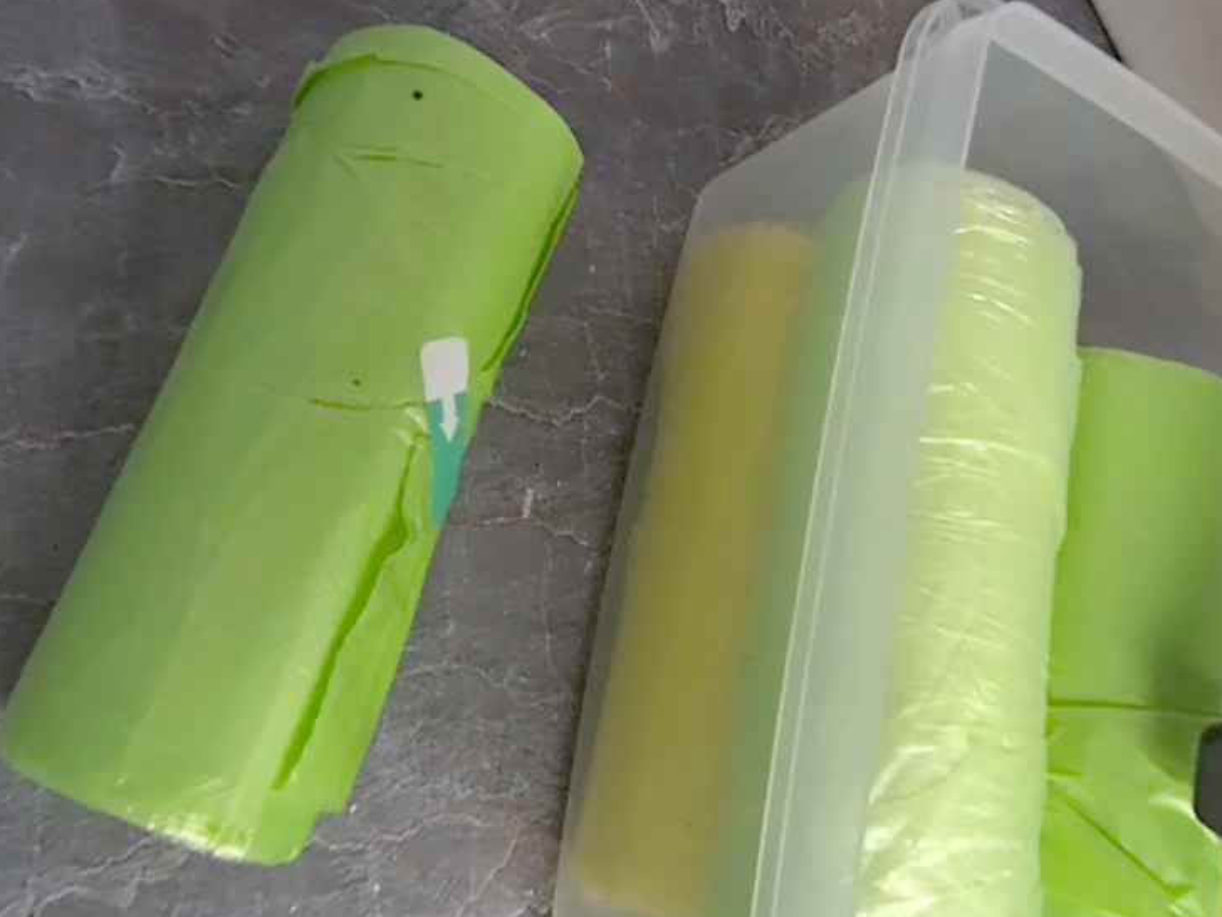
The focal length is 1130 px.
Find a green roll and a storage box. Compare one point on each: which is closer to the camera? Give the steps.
Green roll: pixel (212, 672), depth ≈ 16.0 cm
Storage box: pixel (704, 896), depth ≈ 18.2 cm
Compare the depths: 16.0 < 18.2
Answer: green roll
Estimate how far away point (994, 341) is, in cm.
19.2
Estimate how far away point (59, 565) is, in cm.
19.1
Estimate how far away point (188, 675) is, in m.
0.159
